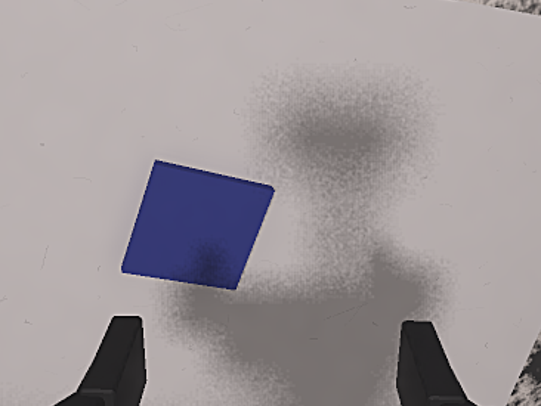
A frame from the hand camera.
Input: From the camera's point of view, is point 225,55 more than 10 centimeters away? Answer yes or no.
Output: Yes
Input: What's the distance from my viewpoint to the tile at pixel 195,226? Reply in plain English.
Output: 26 centimeters or so.
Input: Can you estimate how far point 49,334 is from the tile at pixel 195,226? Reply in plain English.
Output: 8 centimeters
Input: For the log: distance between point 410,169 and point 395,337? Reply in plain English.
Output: It comes to 10 centimeters.
